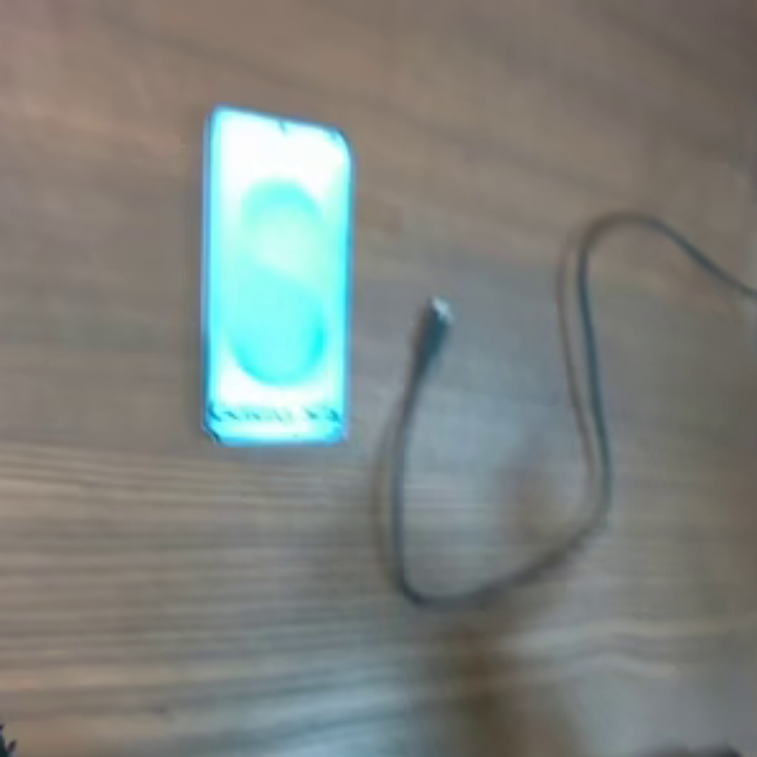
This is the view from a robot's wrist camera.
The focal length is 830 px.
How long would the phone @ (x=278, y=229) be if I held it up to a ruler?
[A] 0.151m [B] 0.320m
A
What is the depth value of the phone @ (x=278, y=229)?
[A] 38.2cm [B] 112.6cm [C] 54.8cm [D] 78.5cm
A
